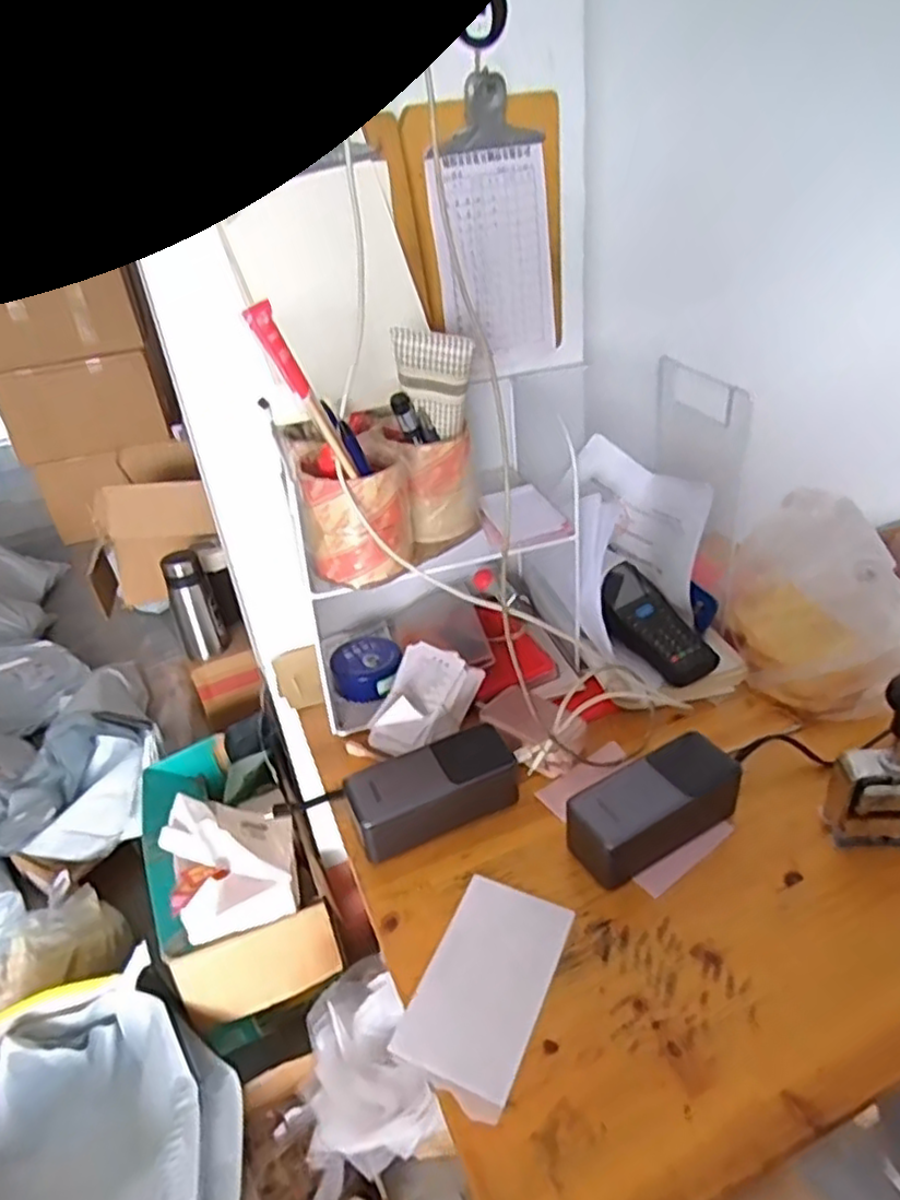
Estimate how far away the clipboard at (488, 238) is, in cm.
67.0
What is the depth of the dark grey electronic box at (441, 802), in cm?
58.5
